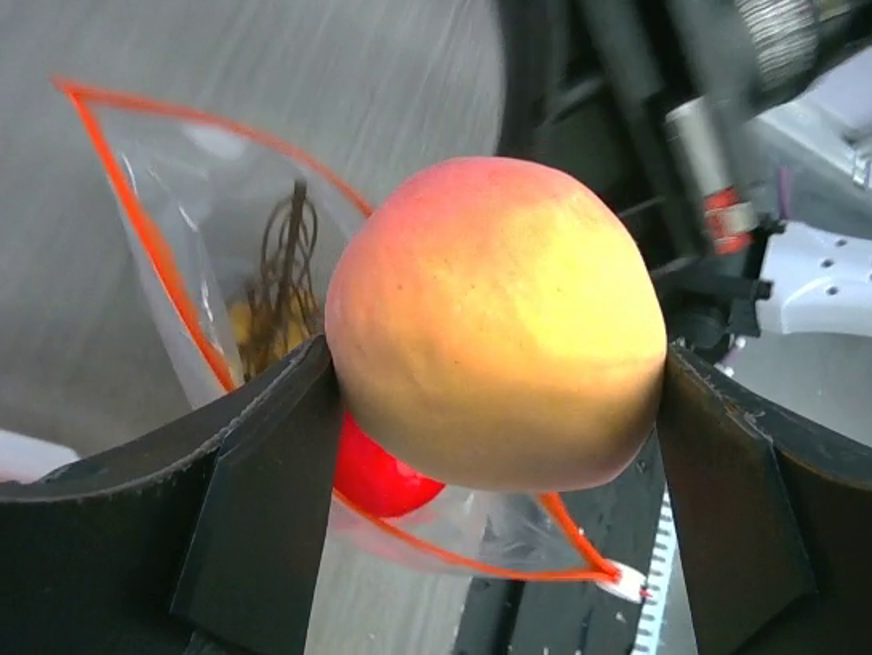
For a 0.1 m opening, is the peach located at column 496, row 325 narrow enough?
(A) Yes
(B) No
A
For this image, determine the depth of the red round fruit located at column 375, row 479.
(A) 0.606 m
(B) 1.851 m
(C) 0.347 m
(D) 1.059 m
C
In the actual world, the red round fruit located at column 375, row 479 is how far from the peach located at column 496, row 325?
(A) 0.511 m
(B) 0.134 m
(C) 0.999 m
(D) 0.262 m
D
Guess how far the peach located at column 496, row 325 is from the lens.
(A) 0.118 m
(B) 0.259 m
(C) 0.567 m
A
